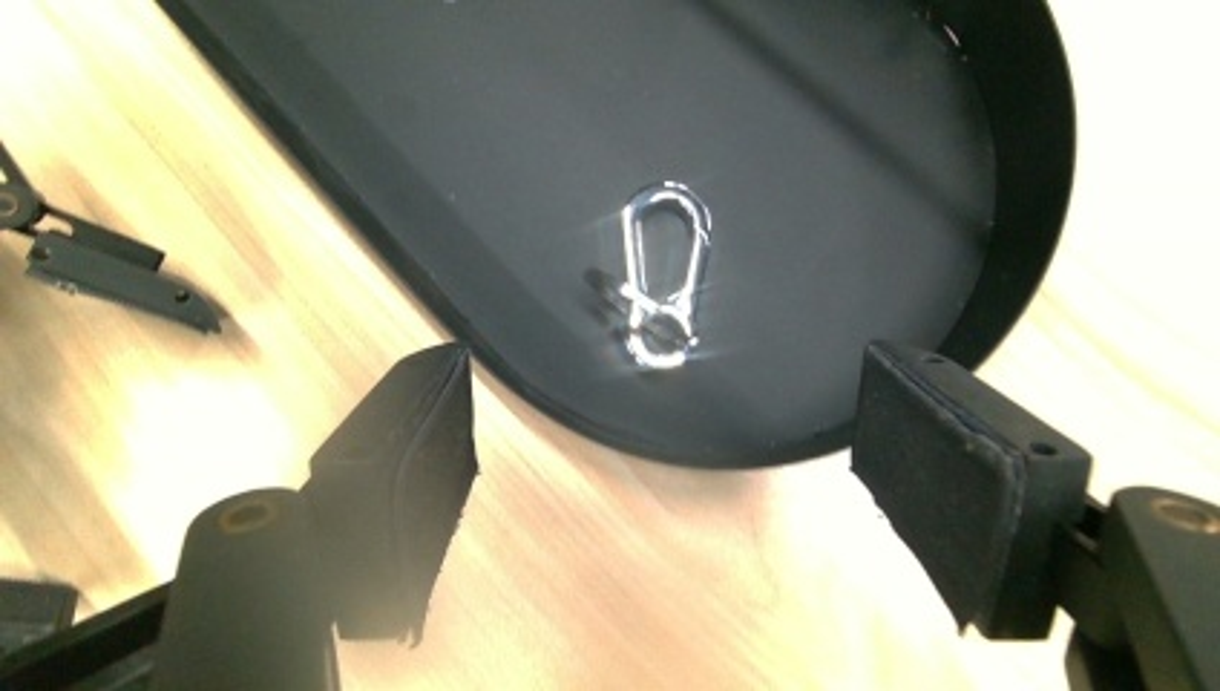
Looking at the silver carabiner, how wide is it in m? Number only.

0.018

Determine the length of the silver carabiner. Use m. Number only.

0.050

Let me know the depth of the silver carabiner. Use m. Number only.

0.169

